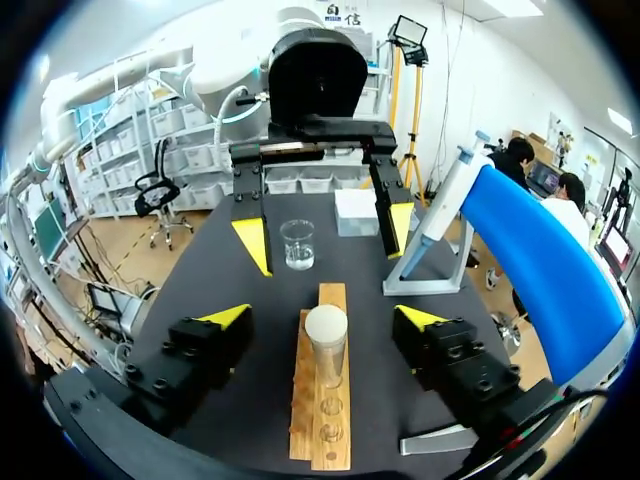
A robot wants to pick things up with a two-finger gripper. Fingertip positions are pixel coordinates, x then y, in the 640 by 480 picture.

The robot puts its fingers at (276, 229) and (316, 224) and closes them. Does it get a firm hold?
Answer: No

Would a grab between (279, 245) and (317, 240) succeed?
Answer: Yes

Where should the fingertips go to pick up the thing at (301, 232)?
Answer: [[277, 245], [319, 241]]

